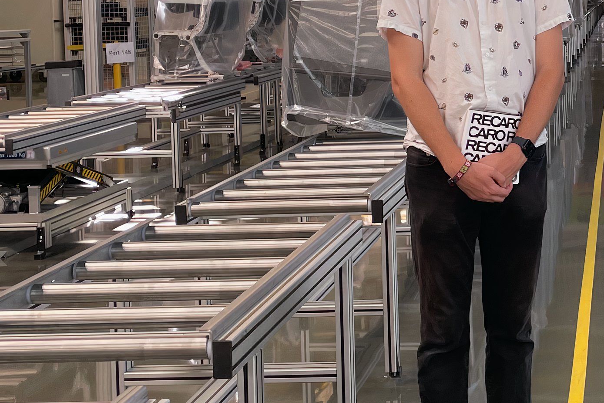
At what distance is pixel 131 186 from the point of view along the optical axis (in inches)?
287

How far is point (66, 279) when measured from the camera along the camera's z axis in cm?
285

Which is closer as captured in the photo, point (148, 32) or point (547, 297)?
point (547, 297)

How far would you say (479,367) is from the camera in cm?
384

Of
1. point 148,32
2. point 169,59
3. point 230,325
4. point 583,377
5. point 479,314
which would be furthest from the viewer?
point 148,32

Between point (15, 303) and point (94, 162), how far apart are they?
6732mm

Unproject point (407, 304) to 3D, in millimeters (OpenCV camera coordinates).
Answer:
(450, 434, 4817)

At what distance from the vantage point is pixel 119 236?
3.19 metres

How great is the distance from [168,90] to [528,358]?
17.3ft

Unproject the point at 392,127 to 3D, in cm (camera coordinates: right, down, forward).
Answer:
(48, -39, 594)

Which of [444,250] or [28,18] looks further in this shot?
[28,18]

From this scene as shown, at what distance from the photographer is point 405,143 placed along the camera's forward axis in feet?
8.64

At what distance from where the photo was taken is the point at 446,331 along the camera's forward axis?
8.46 feet

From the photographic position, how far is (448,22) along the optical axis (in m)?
2.50

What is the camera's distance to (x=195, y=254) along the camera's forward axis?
304 centimetres

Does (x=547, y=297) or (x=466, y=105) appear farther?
(x=547, y=297)

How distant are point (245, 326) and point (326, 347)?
84.0 inches

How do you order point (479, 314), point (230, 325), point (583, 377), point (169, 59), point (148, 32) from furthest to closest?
1. point (148, 32)
2. point (169, 59)
3. point (479, 314)
4. point (583, 377)
5. point (230, 325)

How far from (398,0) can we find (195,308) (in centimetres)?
81

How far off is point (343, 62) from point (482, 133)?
3685mm

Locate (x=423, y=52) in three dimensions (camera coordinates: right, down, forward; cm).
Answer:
(28, -34, 256)

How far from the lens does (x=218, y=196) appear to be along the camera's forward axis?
388 centimetres

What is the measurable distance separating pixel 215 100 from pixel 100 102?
40.8 inches
